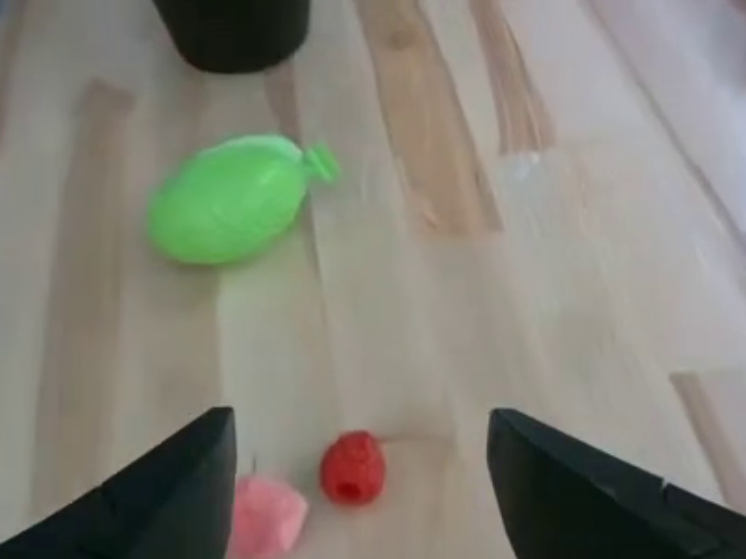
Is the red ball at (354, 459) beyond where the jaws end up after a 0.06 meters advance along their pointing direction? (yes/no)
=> yes
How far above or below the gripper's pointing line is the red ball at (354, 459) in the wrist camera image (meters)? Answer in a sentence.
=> The TCP, moving up or down in the tool frame to center on the red ball at (354, 459), needs to go 0.059 meters down.
